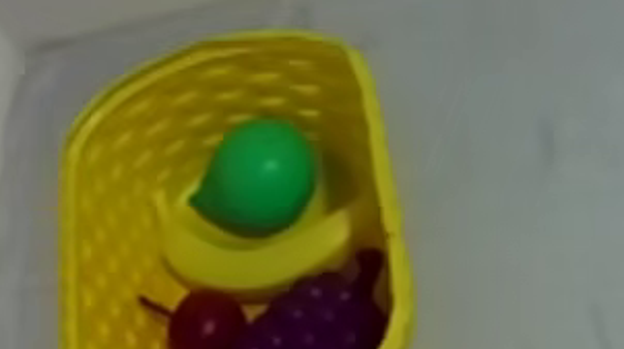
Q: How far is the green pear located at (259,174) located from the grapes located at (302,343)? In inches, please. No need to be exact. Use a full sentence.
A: The 3D distance between the green pear located at (259,174) and the grapes located at (302,343) comes to 4 in.
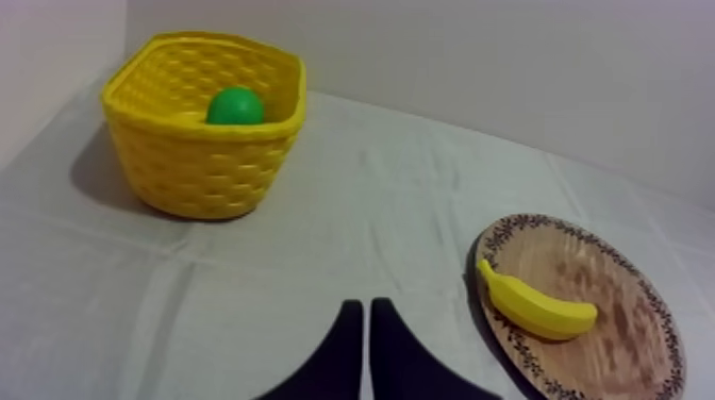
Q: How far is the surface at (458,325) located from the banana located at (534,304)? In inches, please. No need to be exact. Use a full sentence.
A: The 3D distance between the surface at (458,325) and the banana located at (534,304) comes to 3 in.
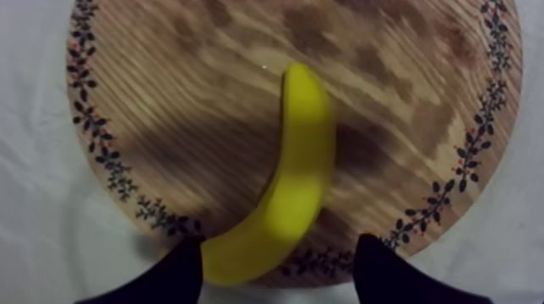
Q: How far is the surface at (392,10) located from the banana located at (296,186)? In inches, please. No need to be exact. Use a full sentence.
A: The 3D distance between the surface at (392,10) and the banana located at (296,186) comes to 5 in.
